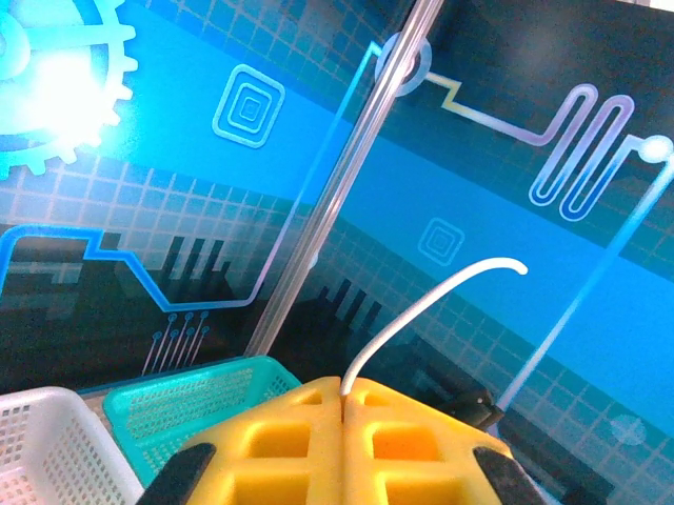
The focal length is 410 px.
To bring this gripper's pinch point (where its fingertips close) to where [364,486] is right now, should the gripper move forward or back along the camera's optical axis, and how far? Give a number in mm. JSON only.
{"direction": "back", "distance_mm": 39}

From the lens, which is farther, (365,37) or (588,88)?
(365,37)

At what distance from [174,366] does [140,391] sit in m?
0.244

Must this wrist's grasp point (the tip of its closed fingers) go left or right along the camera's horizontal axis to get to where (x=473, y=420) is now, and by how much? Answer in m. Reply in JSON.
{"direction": "right", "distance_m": 0.198}

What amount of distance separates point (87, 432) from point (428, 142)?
0.715m

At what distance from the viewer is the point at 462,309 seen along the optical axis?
2.447 ft

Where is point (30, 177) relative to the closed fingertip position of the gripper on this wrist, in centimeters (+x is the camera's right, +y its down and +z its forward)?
(-36.8, -12.3, 39.1)

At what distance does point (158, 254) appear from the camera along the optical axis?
0.674 meters

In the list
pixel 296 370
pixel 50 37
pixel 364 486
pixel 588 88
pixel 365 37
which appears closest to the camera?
pixel 364 486

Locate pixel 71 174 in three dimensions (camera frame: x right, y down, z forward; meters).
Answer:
(-0.338, -0.099, 0.516)

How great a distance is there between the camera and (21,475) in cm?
52.1

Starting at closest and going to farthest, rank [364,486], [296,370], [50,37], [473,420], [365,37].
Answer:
[364,486], [50,37], [473,420], [365,37], [296,370]

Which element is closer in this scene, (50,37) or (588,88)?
(50,37)

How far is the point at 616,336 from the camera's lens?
613 mm

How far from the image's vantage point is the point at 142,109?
21.18 inches

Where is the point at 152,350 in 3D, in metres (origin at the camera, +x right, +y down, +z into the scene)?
(-0.352, 0.189, 0.777)

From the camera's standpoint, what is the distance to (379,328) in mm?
839

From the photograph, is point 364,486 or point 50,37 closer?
point 364,486

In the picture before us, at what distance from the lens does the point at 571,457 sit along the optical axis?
2.102ft

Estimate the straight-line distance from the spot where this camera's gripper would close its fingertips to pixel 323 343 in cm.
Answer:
84.1

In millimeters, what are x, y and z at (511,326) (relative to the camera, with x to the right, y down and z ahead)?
(298, 128, 697)

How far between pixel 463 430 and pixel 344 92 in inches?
31.18

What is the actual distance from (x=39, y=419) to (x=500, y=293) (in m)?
0.709

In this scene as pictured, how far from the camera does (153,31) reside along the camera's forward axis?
0.499 metres

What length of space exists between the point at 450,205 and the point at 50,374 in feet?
2.398

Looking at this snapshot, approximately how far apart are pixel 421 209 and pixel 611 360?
1.298 feet

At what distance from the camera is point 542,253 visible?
672 mm
